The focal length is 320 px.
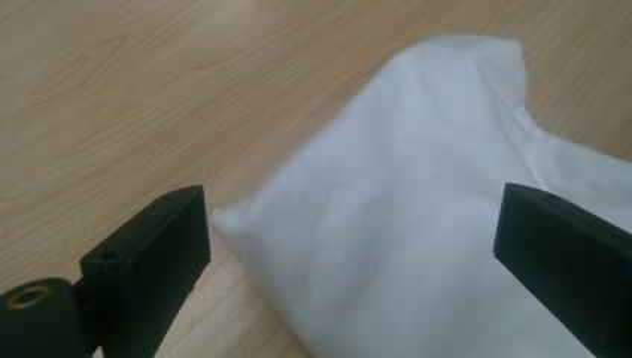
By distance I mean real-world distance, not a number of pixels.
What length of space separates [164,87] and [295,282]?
135 mm

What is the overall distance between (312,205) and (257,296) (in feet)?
0.167

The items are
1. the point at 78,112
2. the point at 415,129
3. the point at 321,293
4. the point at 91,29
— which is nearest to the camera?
the point at 321,293

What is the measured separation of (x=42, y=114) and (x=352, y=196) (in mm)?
175

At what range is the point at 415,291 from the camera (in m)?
0.131

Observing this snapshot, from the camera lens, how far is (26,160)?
0.165 m

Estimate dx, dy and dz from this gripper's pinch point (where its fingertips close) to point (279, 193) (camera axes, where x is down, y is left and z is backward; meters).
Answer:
(-0.001, 0.025, -0.015)

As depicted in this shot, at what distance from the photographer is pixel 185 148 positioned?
0.171 meters

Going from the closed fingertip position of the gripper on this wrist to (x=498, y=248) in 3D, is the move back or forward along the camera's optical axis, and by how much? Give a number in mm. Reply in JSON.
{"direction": "back", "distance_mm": 27}

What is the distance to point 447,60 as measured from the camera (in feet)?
0.509

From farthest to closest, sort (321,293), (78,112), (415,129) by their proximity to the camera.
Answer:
(78,112)
(415,129)
(321,293)

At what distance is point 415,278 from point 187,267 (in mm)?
91

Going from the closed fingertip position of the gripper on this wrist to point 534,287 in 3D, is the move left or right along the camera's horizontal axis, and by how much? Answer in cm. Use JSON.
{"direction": "right", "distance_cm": 4.1}

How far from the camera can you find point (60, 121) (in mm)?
174

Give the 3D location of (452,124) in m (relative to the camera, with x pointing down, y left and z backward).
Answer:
(-0.025, -0.065, -0.152)

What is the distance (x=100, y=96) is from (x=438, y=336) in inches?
8.26

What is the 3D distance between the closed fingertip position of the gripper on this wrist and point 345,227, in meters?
0.024

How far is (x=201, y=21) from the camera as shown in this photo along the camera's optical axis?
0.671 feet

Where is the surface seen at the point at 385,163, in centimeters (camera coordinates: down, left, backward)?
(-0.7, -3.1, -14.2)

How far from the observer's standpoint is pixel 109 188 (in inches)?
6.34

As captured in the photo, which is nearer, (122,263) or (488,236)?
(122,263)

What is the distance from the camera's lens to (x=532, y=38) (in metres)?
0.210

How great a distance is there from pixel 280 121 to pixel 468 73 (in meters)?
0.097

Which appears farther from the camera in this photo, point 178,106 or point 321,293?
point 178,106

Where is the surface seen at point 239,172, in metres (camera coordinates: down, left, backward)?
(-0.003, 0.039, -0.167)

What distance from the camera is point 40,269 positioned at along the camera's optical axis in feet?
0.477

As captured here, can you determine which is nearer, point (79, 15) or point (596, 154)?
point (596, 154)
